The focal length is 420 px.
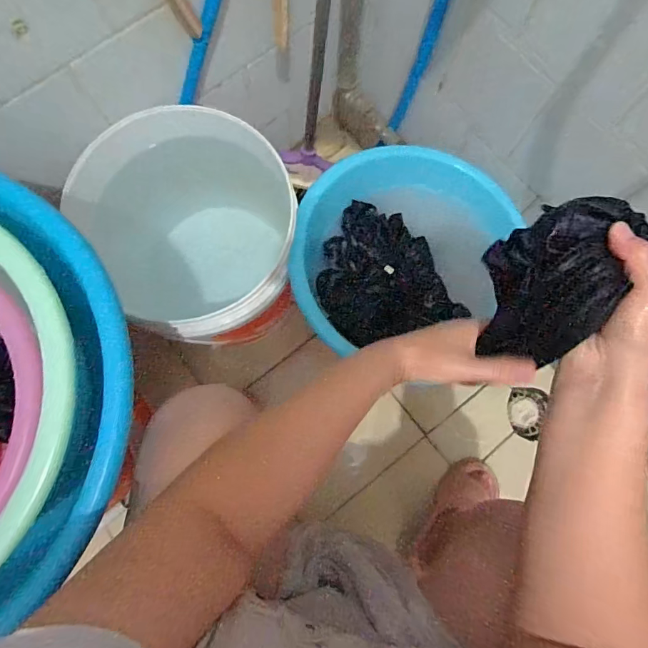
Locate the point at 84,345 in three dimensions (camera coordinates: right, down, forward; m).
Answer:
(-0.202, 0.018, 0.356)

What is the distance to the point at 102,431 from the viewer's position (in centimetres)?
34.5

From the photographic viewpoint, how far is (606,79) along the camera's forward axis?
445 mm

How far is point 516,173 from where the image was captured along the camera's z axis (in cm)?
62.6

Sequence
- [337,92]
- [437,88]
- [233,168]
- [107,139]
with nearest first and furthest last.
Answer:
1. [107,139]
2. [437,88]
3. [233,168]
4. [337,92]

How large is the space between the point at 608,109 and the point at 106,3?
1.848 ft

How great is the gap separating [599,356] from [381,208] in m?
0.403

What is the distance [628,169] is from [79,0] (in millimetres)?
634

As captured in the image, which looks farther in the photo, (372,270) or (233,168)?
(233,168)

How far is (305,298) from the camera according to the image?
0.542 metres

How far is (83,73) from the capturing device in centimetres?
50.7

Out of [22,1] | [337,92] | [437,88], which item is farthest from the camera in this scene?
[337,92]

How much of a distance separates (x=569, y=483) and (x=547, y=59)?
45.8cm

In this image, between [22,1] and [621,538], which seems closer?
[621,538]

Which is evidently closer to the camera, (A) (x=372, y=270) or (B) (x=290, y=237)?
(B) (x=290, y=237)

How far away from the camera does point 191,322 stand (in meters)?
0.545

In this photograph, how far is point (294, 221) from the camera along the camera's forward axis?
54.8 centimetres

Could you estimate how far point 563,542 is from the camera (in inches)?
12.18

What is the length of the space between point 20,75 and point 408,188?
1.611ft

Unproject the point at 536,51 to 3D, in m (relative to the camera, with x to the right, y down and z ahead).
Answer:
(0.244, -0.313, 0.484)

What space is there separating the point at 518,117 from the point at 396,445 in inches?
23.42

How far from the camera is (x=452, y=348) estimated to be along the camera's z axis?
0.371 meters

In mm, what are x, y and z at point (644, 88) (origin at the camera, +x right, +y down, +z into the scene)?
(320, -234, 420)
